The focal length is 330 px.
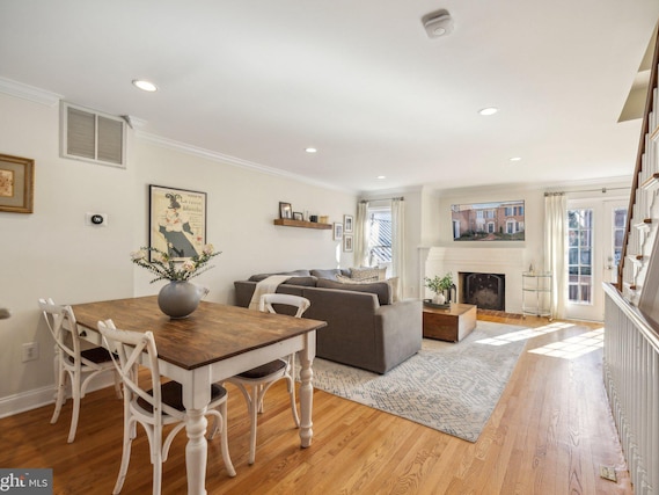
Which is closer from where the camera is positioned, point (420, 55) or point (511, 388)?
point (420, 55)

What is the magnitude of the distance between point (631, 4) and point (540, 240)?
4.90 metres

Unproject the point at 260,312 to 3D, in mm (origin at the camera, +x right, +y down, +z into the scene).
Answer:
(-482, 454, 2335)

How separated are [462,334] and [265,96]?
143 inches

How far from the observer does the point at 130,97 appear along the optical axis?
2672 millimetres

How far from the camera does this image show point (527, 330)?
468 centimetres

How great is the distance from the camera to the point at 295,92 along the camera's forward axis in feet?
8.15

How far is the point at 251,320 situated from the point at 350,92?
179cm

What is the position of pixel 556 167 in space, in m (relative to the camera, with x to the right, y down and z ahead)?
(3.21, -1.13, 4.52)

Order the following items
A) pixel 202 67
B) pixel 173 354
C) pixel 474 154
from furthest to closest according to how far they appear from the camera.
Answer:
pixel 474 154, pixel 202 67, pixel 173 354

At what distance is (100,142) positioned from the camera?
294cm

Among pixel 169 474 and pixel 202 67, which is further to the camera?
pixel 202 67

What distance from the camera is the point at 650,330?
119cm

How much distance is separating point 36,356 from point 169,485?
5.72ft

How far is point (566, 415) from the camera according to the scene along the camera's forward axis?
2.35 meters

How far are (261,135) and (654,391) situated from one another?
343 centimetres

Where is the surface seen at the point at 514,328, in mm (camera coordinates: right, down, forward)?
(2778, 1212, 4820)

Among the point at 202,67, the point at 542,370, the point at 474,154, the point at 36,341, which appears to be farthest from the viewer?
the point at 474,154

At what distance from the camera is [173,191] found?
12.4ft

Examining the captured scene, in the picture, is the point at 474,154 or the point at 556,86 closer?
the point at 556,86

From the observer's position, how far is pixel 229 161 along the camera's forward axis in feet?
14.3

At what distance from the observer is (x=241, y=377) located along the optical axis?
195 cm

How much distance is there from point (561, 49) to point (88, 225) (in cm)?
364
